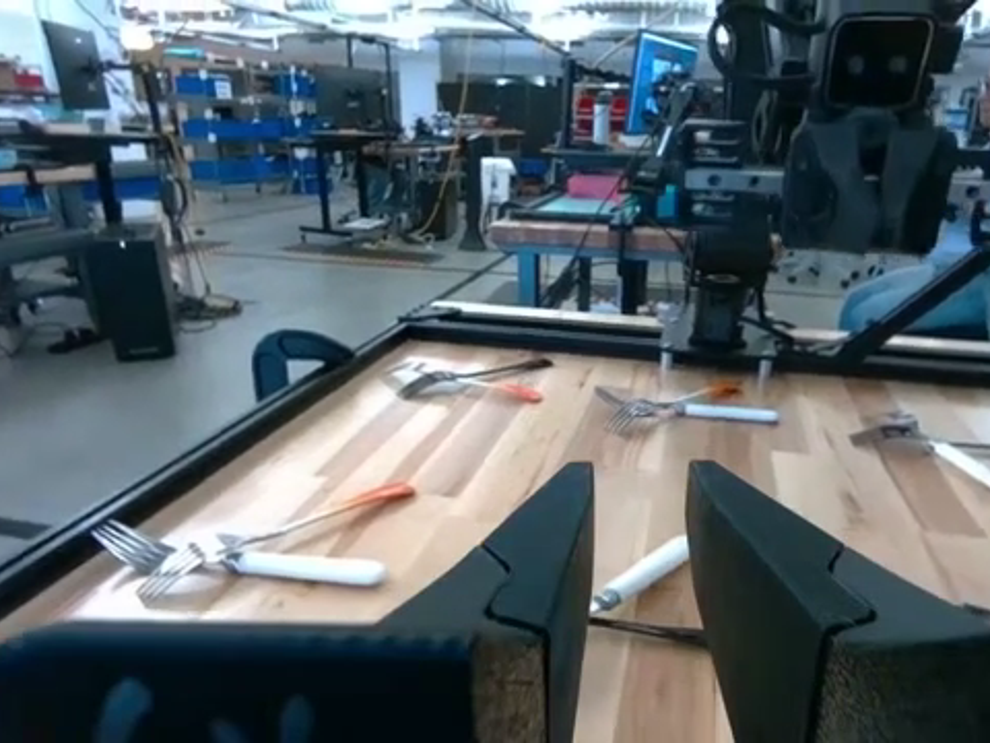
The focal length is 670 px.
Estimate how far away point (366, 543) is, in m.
0.416
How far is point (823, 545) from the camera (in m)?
0.075
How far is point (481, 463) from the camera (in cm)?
52.3
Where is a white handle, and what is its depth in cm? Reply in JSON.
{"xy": [310, 568], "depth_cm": 38.0}
